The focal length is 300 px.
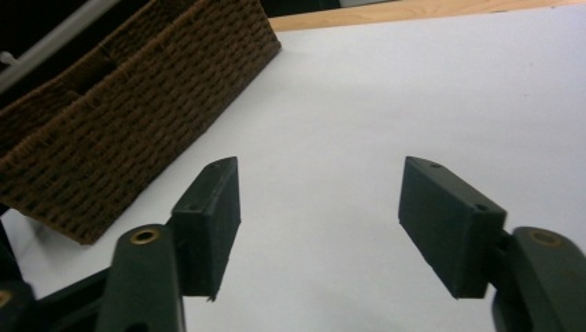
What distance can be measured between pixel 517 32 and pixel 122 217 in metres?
0.457

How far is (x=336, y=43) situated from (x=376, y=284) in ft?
1.064

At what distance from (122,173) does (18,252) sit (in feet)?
0.637

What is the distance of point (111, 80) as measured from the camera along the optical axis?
307 millimetres

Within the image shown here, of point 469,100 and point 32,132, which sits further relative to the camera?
point 32,132

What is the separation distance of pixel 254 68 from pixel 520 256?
41.0cm

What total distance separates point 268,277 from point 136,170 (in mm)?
218

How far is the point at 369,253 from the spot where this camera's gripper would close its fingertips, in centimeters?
11.8

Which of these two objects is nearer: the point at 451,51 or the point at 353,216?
the point at 353,216

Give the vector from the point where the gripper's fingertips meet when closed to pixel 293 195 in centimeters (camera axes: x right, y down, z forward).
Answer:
(-0.8, 2.0, 15.4)

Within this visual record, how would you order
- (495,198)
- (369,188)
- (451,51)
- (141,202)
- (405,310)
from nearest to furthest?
(405,310)
(495,198)
(369,188)
(451,51)
(141,202)

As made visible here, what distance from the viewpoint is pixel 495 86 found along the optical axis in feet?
0.835

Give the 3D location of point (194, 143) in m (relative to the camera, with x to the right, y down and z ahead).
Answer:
(-0.127, -0.029, 0.388)

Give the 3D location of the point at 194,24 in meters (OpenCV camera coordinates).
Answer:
(-0.116, -0.167, 0.354)

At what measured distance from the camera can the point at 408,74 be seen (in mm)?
310

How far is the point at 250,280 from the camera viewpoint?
0.753 ft

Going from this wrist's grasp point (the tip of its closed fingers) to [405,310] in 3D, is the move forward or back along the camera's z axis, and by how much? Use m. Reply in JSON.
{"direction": "forward", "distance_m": 0.065}

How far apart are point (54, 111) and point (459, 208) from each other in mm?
595

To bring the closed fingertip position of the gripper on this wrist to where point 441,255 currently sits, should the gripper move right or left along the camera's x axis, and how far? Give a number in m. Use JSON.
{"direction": "right", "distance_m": 0.033}

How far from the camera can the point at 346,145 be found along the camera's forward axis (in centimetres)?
28.0

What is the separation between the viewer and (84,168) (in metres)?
0.311

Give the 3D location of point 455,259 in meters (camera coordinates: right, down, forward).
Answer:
(0.042, 0.024, 0.077)

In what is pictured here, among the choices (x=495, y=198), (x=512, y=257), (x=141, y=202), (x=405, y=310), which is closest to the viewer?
(x=512, y=257)

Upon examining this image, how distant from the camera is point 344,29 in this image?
0.425 m

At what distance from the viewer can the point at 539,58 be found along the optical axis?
255 millimetres

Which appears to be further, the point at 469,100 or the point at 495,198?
the point at 469,100

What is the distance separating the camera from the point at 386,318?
0.178 meters
